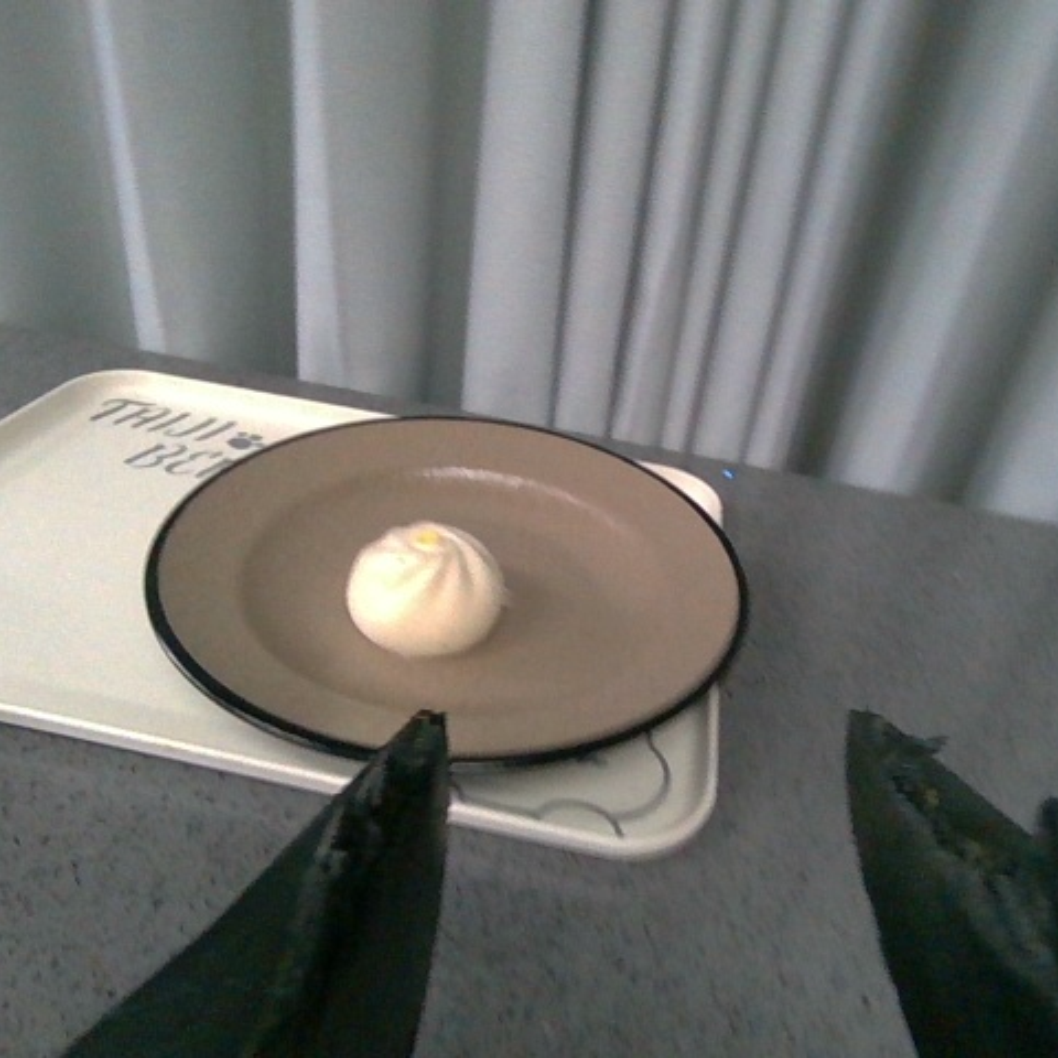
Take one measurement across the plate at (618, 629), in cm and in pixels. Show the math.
Physical size ≈ 22.5 cm
Edge pixels: (146, 590), (743, 590)
Apparent size = 743 − 146 = 597 px
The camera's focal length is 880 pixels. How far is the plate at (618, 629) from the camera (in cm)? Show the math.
Depth = focal length × physical size ÷ apparent size = 880 × 22.5 ÷ 597 = 33.2 cm
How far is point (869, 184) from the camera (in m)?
0.46
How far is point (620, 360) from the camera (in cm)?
52.0
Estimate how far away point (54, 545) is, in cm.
40.6
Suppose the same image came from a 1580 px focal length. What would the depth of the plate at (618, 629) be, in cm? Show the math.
Depth = focal length × physical size ÷ apparent size = 1580 × 22.5 ÷ 597 = 59.5 cm
